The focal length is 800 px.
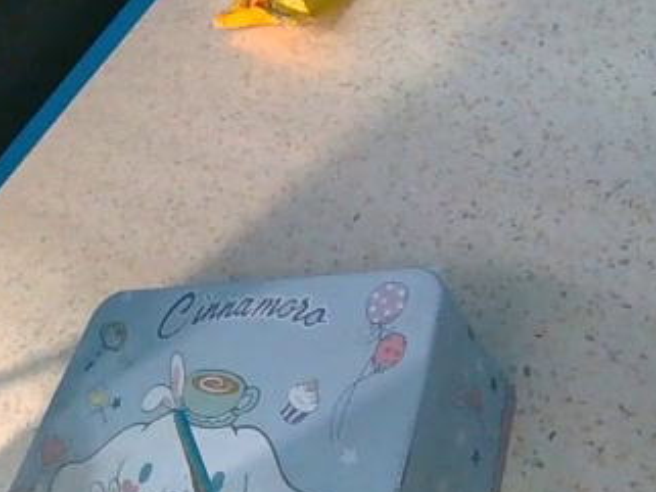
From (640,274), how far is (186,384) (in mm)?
179

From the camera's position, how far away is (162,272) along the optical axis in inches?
18.97

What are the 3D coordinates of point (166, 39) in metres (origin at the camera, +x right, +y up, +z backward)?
(-0.138, 0.175, -0.678)

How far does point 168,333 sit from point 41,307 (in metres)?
0.25

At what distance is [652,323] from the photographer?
306 mm

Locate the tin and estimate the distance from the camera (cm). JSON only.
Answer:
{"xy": [258, 399], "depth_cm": 27.6}

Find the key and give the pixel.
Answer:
(205,486)

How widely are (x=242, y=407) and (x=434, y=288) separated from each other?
7.8cm

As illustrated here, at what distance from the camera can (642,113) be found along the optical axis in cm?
36.8

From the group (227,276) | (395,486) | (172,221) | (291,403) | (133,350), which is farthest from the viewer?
(172,221)

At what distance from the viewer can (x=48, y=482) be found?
302mm

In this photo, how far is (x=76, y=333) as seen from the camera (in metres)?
0.49

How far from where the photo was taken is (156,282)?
1.574 ft

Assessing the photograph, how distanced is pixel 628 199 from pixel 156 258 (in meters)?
0.28

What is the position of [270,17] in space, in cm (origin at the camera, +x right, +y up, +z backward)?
(-4.0, 15.4, -54.5)

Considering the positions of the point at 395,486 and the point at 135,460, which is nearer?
the point at 395,486

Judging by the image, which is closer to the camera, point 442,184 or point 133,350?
point 133,350

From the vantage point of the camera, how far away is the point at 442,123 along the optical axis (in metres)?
0.43

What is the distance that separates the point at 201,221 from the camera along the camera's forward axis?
494 millimetres
